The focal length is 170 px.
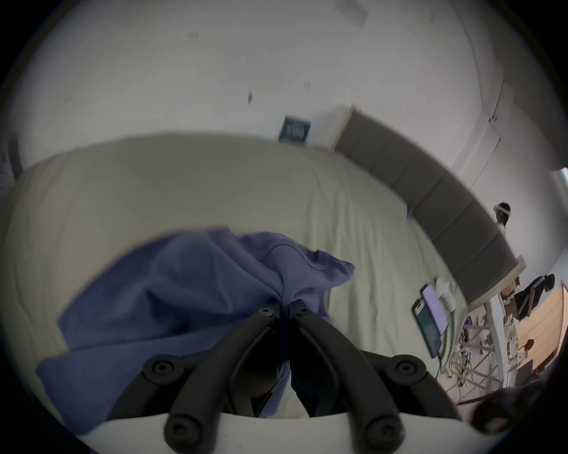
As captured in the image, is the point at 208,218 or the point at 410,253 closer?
the point at 208,218

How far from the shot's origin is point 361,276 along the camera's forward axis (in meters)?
0.249

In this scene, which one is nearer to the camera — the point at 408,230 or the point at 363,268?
the point at 363,268

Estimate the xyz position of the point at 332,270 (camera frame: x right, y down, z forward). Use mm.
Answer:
(58, 52, 194)

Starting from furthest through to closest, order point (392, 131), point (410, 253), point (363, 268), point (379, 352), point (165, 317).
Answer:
1. point (392, 131)
2. point (410, 253)
3. point (363, 268)
4. point (379, 352)
5. point (165, 317)

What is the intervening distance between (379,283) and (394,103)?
2.610 ft

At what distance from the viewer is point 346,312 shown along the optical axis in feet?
0.666

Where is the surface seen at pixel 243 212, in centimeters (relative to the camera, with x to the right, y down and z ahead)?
(-6.2, -2.2, 25.0)

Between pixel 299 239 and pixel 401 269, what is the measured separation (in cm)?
24.3

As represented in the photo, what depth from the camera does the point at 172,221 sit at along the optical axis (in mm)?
199

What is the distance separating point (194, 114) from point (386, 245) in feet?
2.293

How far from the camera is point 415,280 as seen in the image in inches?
11.56

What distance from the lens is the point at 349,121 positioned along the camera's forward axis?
73.3 cm

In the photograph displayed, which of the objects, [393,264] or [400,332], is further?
[393,264]

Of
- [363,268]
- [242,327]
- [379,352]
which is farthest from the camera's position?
[363,268]

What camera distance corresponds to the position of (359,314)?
208 millimetres

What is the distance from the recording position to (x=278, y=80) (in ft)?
2.026

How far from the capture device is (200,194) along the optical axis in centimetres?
24.6

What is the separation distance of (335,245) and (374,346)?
6.85 inches

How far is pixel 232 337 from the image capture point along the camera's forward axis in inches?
2.51

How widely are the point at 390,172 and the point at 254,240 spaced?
0.688m

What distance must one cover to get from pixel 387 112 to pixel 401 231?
1.927 feet

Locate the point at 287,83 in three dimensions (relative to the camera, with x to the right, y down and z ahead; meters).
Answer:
(0.019, -0.728, 0.645)
